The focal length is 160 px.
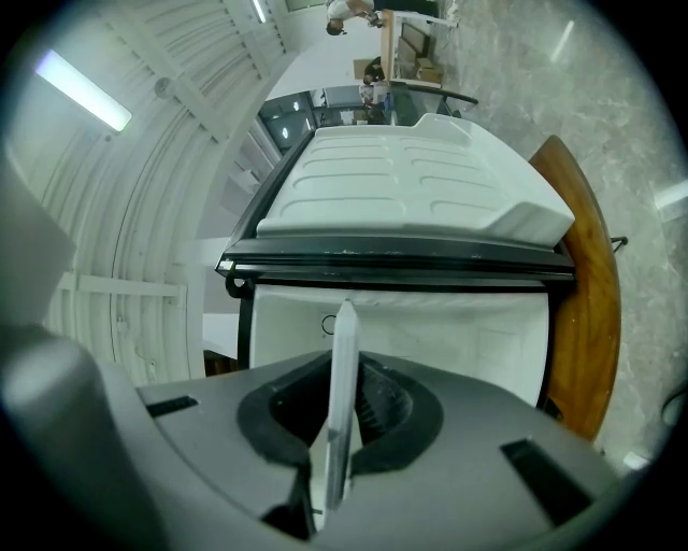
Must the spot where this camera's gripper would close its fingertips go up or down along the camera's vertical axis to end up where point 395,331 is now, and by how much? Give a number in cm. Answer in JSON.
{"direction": "down", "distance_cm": 8.2}

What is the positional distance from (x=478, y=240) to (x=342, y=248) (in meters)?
0.140

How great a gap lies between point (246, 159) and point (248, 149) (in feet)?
1.321

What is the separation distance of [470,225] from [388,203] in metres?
0.091

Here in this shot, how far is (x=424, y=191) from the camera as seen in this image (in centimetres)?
18.4

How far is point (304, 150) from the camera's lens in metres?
0.280

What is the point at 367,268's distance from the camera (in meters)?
0.143

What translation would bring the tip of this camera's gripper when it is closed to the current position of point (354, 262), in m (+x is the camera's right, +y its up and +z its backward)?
(0.017, 0.065, -0.035)

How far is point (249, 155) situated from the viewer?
457.7cm

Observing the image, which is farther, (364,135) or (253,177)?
(253,177)

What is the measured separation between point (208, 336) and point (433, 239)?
7.078 ft

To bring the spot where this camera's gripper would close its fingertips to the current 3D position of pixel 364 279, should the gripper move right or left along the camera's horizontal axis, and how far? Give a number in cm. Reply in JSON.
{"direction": "right", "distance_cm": 2.9}

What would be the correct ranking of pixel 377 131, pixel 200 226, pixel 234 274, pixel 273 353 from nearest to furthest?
pixel 234 274, pixel 273 353, pixel 377 131, pixel 200 226

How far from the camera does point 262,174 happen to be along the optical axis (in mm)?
5434

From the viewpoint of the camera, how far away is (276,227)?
16.2 centimetres

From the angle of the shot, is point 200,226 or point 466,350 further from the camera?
point 200,226

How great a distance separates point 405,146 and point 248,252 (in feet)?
1.058

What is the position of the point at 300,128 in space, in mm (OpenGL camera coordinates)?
(-1528, 5270, -4572)

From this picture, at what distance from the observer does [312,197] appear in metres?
0.197

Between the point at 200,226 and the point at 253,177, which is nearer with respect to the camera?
the point at 200,226

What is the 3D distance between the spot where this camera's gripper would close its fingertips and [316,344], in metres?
0.294

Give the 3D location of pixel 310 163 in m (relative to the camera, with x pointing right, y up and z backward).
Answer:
(-0.058, 0.197, -0.250)

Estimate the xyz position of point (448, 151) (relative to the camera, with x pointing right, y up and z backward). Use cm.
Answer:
(20.4, 24.0, -23.6)

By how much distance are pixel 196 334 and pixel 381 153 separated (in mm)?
2067

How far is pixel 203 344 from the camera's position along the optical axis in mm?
1357

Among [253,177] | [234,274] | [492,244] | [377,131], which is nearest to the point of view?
[492,244]

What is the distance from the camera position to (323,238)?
0.149 meters
